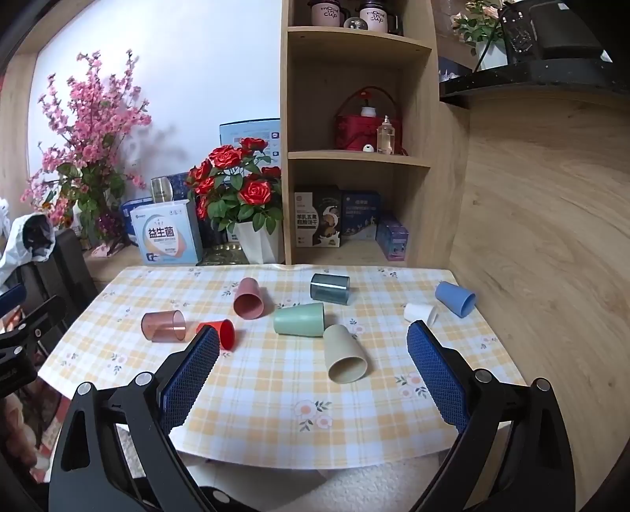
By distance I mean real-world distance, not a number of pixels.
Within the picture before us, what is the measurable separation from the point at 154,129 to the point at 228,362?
3.592 ft

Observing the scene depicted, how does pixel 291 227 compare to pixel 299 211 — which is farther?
pixel 299 211

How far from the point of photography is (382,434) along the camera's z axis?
0.31 metres

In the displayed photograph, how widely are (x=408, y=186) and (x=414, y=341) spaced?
0.81 m

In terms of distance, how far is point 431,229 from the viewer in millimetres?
702

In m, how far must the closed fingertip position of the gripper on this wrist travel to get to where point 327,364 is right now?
0.30

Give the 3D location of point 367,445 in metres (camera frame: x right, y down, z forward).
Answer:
(0.088, 0.284, 0.291)

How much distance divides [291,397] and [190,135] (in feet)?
3.55

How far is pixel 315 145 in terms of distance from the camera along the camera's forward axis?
0.90 meters

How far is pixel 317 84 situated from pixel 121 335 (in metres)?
1.08

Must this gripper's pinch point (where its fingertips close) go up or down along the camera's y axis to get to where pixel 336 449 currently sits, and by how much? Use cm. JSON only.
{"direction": "down", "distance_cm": 24.9}

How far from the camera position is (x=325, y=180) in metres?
0.98

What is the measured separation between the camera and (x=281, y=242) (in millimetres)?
782

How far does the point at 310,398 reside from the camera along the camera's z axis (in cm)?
37.8

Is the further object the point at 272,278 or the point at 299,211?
the point at 299,211

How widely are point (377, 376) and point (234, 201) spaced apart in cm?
54.1

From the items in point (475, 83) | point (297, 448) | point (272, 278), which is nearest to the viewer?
point (297, 448)

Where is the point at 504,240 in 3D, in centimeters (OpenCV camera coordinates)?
(48.2, -5.3, 46.4)

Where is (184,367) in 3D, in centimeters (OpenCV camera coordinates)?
(-4.7, 3.9, 7.5)

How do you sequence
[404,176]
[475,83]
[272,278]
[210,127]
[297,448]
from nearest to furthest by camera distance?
[297,448] < [475,83] < [272,278] < [404,176] < [210,127]

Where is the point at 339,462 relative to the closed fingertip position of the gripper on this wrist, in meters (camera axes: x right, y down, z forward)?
(0.041, 0.261, 0.139)

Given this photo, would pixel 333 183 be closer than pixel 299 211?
No

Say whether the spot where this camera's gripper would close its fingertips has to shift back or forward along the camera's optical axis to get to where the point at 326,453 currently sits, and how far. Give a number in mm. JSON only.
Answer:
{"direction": "forward", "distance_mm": 154}

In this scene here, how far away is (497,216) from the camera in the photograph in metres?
0.49

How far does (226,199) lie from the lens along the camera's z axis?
0.60 m

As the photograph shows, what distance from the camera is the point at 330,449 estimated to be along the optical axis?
290 mm

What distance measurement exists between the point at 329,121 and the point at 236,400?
961mm
